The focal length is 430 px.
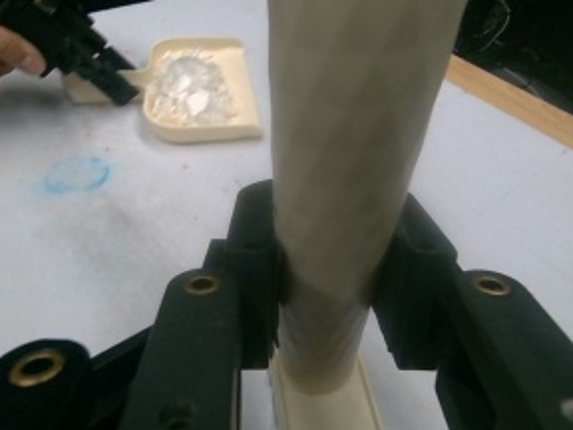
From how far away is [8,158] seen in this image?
354 mm

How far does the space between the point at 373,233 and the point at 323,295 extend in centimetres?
1.9

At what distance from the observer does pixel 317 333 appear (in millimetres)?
101

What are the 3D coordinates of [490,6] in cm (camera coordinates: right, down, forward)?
(81.8, -83.5, 170.4)

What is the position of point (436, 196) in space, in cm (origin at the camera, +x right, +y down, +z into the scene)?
(12.3, -1.6, 35.4)

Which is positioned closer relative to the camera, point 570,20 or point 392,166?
point 392,166

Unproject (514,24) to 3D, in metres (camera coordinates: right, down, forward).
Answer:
(0.954, -0.796, 1.781)

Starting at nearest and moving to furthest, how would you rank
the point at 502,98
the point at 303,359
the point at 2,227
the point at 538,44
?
the point at 303,359 → the point at 2,227 → the point at 502,98 → the point at 538,44

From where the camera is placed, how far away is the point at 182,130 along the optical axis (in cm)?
37.0

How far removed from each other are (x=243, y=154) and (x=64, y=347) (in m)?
0.323

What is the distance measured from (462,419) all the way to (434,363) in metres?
0.015

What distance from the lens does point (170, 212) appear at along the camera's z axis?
32.4 centimetres

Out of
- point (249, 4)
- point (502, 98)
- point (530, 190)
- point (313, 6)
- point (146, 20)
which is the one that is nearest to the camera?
point (313, 6)

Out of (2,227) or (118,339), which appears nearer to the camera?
(118,339)

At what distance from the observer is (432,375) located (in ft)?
0.789

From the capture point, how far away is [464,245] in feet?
1.046

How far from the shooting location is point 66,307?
26.5 centimetres

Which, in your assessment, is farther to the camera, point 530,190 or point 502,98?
point 502,98

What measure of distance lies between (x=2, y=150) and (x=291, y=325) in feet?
1.190

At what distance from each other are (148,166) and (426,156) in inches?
9.57

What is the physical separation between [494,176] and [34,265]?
36.5 centimetres

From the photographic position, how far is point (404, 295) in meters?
0.079

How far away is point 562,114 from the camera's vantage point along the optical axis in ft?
1.596
